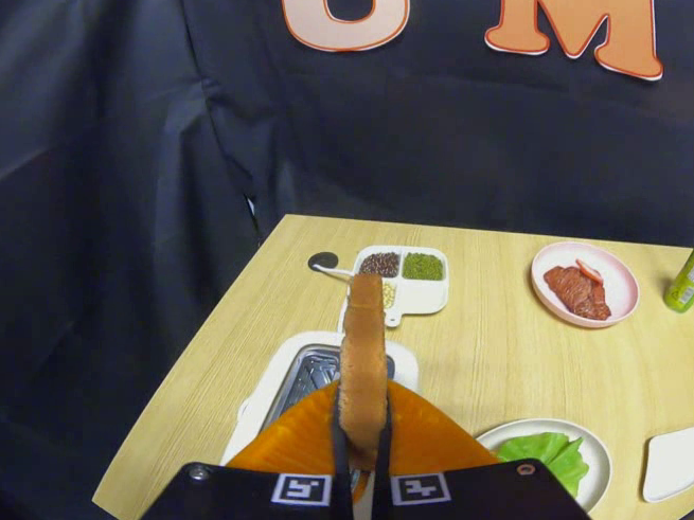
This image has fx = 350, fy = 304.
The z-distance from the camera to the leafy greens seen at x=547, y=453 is 27.1 centimetres.
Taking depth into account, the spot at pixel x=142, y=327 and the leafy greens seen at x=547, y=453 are 92.2 centimetres apart.
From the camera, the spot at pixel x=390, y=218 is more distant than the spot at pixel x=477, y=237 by 23.7 centimetres.
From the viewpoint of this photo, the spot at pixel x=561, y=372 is 38.7 centimetres away.
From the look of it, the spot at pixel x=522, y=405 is 36.1 centimetres from the camera.
